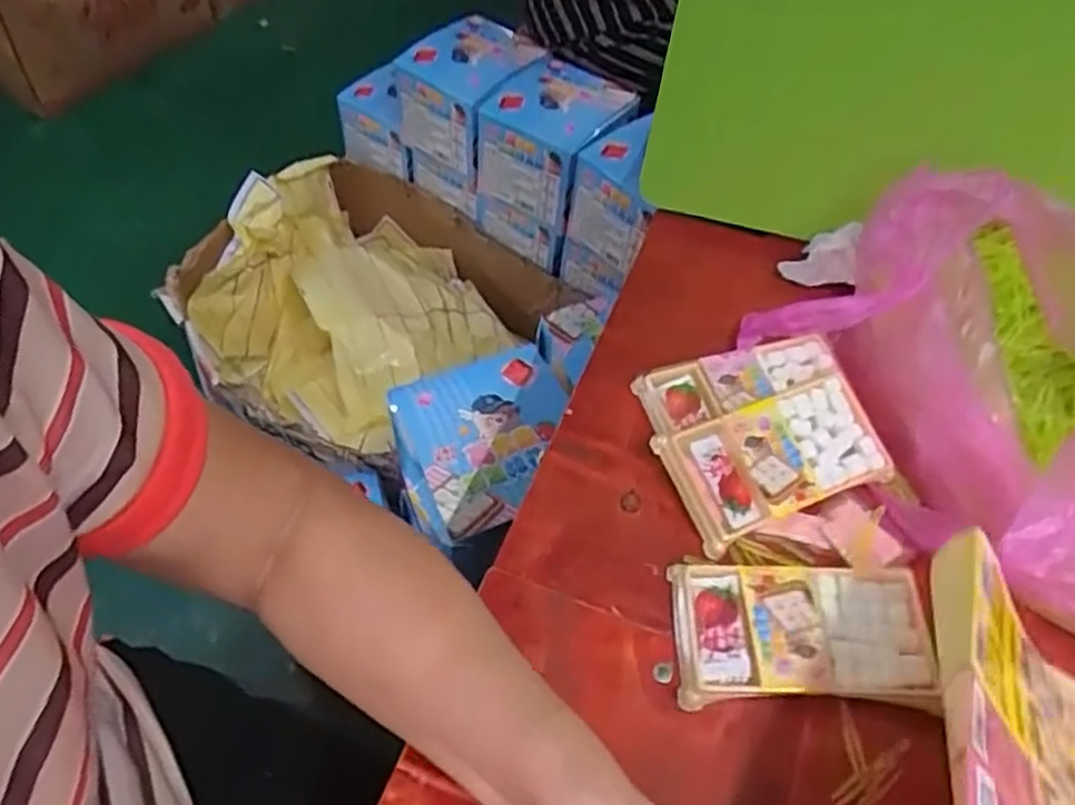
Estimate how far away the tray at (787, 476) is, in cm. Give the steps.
Opposite edges: (682, 501), (865, 414)
True size ≈ 12.4 cm
Apparent size = √((865 - 682)² + (501 - 414)²) = 203 px
Focal length ≈ 780 px
Distance = focal length · true size / apparent size = 780 · 12.4 / 203 = 47.6 cm
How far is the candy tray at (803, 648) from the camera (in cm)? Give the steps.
Opposite edges: (674, 637), (932, 641)
True size ≈ 13.9 cm
Apparent size = √((932 - 674)² + (641 - 637)²) = 258 px
Distance = focal length · true size / apparent size = 780 · 13.9 / 258 = 42.0 cm
